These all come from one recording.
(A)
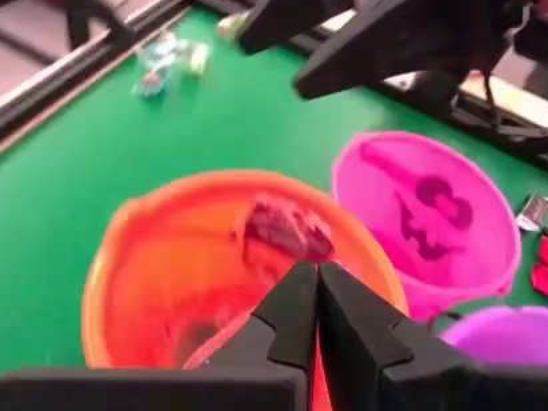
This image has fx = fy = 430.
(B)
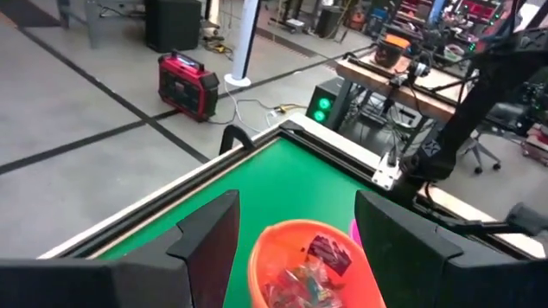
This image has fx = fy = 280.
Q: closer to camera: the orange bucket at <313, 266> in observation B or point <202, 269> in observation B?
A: Point <202, 269> in observation B
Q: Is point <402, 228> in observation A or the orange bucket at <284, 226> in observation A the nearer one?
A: The orange bucket at <284, 226> in observation A
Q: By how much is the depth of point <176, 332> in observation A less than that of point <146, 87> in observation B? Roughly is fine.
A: 233 cm
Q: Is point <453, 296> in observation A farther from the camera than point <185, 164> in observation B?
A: No
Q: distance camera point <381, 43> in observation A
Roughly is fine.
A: 17 cm
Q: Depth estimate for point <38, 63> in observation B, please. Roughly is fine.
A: 249 cm
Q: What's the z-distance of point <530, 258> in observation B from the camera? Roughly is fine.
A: 63 cm
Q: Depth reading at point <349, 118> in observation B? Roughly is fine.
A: 261 cm
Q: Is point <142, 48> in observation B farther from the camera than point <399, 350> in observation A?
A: Yes
